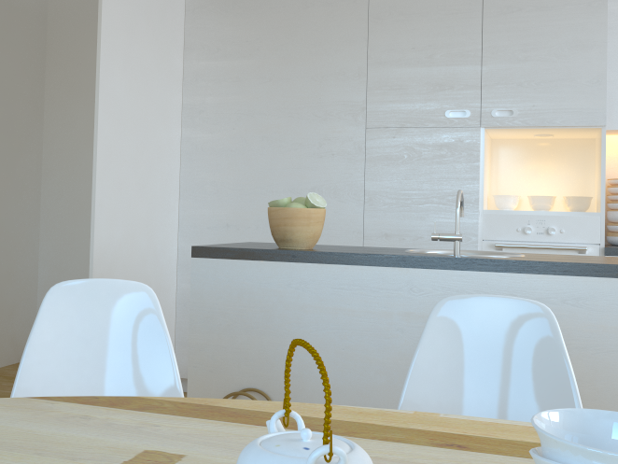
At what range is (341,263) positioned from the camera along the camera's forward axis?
271 cm

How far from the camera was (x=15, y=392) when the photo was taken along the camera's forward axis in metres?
1.85

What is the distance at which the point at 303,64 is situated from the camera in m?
4.60

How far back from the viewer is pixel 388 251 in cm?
289

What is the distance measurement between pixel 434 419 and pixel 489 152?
3.51 meters

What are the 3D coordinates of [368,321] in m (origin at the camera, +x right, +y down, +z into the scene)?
(0.19, 0.28, 2.68)

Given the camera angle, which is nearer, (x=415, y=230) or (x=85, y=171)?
(x=415, y=230)

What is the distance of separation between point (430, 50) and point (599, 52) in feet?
2.72

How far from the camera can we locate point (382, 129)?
4484 millimetres

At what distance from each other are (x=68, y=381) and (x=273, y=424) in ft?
3.72

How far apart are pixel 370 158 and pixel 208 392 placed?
6.68ft

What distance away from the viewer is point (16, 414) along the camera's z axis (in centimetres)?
135

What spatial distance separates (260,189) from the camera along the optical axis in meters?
4.67

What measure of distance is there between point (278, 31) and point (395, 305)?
96.1 inches

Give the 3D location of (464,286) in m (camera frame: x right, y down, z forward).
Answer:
(0.48, 0.16, 2.60)

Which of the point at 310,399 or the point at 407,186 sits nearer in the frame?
the point at 310,399

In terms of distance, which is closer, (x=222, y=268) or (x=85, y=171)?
(x=222, y=268)

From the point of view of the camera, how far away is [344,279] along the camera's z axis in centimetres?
270

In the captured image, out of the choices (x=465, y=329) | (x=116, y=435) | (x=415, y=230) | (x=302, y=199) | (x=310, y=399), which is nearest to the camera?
(x=116, y=435)

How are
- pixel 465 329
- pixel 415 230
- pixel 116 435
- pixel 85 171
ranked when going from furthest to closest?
pixel 85 171 > pixel 415 230 > pixel 465 329 > pixel 116 435

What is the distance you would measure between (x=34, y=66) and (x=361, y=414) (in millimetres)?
4832

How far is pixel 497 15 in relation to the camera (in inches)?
170

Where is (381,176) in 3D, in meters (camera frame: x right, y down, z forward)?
(0.39, -0.30, 4.49)
